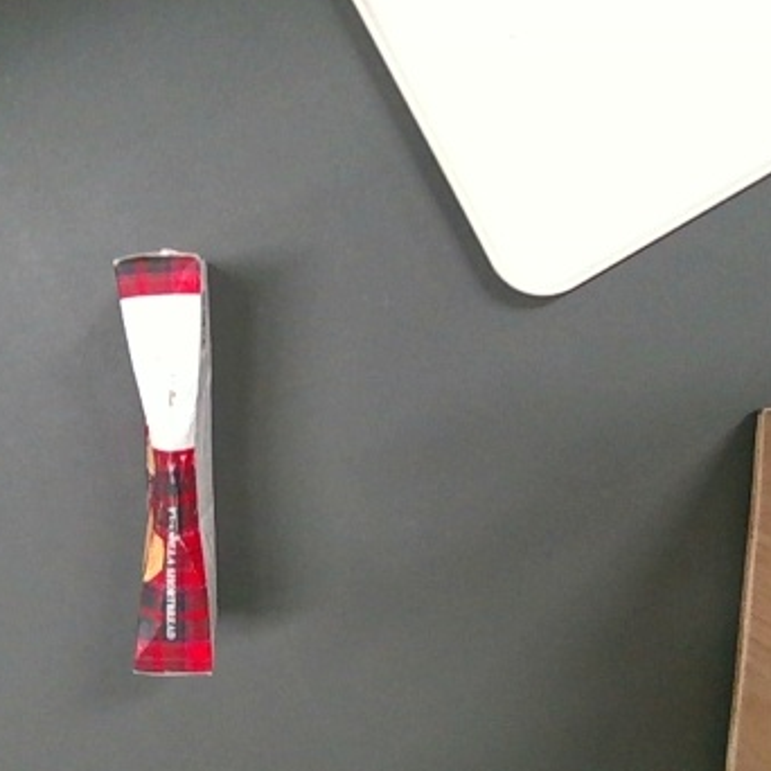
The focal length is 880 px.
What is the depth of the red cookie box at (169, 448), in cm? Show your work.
Physical span ≈ 21.0 cm
Edges: (159, 253), (181, 674)
Span in the image = √((181 − 159)² + (674 − 253)²) = 422 px
Depth = focal length × physical span / span in the image = 880 × 21.0 / 422 = 43.8 cm
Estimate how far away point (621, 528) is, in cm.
53.8
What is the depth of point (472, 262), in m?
0.502
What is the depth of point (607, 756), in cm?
57.3
